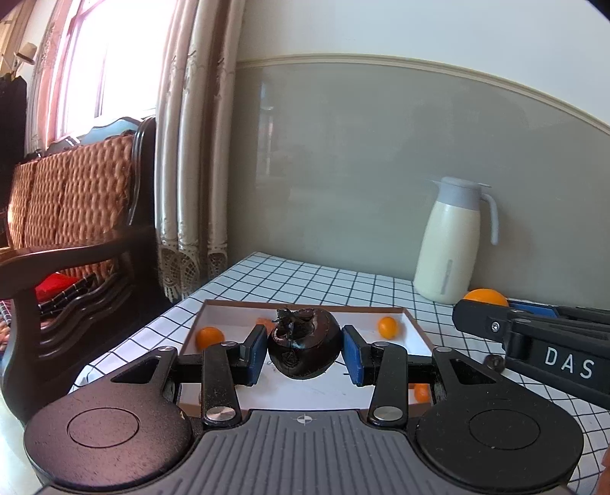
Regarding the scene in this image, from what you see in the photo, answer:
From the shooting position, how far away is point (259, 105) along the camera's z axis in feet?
2.21

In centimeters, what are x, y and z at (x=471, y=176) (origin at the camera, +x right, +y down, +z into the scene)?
(39.5, -20.9, 57.6)

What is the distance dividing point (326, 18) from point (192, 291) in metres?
0.83

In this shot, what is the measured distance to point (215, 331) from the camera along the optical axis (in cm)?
36.5

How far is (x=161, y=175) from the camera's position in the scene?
64.1 cm

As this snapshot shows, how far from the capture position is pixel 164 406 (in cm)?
5.9

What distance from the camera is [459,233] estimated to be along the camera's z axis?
51.9 cm

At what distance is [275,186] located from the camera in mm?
728

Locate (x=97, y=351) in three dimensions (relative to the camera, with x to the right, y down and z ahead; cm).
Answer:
(-54.9, 23.3, 58.0)

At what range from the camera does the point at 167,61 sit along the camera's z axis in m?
0.56

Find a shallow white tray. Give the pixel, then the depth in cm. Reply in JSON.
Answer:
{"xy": [305, 392], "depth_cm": 32.0}

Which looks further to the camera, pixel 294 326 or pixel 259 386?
pixel 259 386

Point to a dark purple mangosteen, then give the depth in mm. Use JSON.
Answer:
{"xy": [304, 345], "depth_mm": 132}

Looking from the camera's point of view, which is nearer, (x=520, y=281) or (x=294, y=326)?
(x=294, y=326)

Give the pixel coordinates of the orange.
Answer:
[486, 296]

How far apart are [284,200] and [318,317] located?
0.62 meters

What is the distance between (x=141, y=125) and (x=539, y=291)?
123.1cm

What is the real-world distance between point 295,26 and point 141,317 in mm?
953

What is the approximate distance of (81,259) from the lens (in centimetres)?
49.6

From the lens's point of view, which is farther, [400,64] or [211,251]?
[211,251]
